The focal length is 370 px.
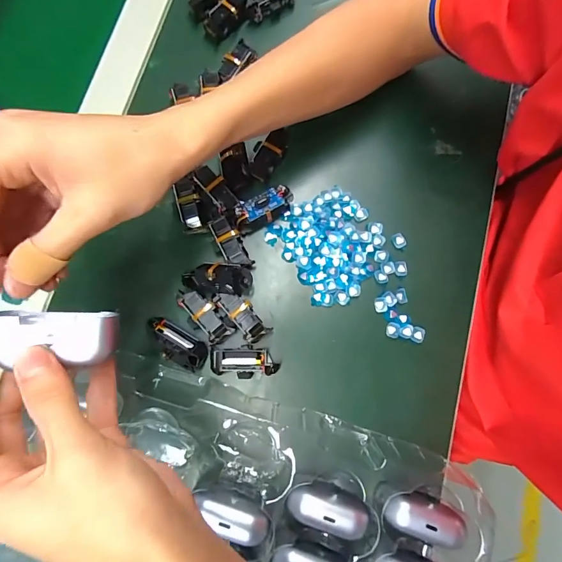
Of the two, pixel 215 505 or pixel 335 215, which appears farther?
pixel 335 215

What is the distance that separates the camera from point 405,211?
33.3 centimetres

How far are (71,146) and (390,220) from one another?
0.249 m

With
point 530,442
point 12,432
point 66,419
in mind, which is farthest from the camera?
point 530,442

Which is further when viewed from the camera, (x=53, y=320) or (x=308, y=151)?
(x=308, y=151)

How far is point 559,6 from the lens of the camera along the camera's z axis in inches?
8.53

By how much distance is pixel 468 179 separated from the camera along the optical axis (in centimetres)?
34.1

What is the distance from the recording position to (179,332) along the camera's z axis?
0.299 metres

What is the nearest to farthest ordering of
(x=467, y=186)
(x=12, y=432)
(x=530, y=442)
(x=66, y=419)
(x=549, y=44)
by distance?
(x=66, y=419)
(x=12, y=432)
(x=549, y=44)
(x=530, y=442)
(x=467, y=186)

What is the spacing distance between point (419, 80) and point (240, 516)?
0.400 metres

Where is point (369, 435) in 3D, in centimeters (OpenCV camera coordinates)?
(7.0, 12.2, 29.5)

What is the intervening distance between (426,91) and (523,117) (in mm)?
115

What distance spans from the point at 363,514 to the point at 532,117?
30.3 cm

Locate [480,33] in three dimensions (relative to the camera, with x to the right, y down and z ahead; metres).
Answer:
(0.131, -0.163, 0.247)

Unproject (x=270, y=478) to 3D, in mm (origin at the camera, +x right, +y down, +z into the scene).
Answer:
(-8, 151, 286)

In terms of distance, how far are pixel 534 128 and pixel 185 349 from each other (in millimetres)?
302

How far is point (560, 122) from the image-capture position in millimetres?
252

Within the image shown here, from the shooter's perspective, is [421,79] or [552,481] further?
[421,79]

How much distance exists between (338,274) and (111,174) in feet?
0.630

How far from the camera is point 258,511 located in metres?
0.263

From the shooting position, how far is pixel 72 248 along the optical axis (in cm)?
19.9

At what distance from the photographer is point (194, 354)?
28.7 centimetres

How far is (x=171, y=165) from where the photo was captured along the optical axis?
21.3cm
